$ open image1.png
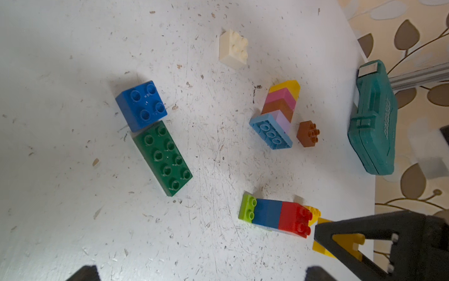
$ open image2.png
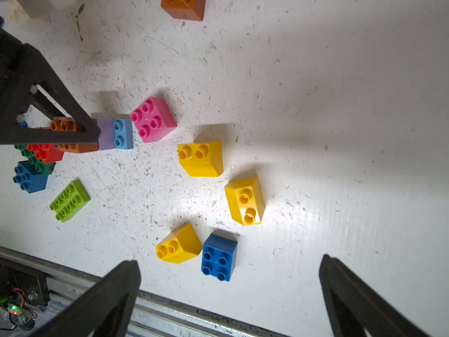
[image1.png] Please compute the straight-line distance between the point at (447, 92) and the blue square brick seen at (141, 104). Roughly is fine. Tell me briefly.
About 948 mm apart.
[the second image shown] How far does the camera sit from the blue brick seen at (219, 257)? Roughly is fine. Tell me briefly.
It's about 187 mm away.
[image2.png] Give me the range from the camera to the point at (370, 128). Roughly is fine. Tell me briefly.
About 147 mm from the camera.
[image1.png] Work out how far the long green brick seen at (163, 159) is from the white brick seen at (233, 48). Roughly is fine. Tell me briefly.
Around 155 mm, point to point.
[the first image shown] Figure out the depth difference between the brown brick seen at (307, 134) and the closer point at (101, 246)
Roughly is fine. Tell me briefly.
The gap is 228 mm.
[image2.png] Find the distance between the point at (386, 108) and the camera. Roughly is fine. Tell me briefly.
I'd say 143 mm.
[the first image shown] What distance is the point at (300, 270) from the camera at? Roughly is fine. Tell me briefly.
Roughly 359 mm from the viewpoint.
